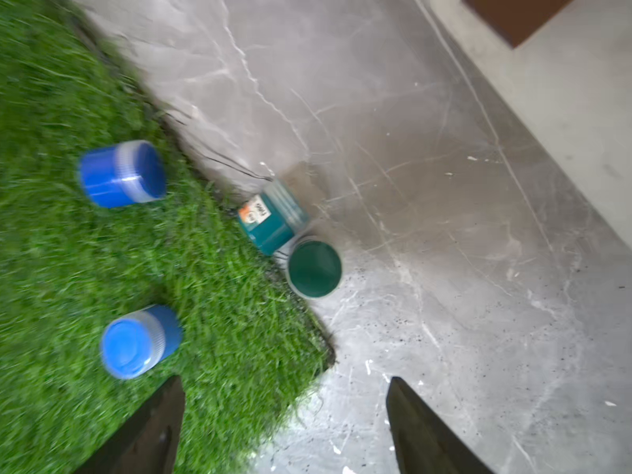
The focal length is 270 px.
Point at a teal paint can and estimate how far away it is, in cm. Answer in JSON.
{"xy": [273, 218], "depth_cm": 17.1}
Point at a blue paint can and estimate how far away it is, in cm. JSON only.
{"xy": [123, 178], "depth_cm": 15.9}
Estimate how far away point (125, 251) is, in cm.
18.4
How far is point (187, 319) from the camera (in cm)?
18.7
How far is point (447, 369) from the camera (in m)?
0.19
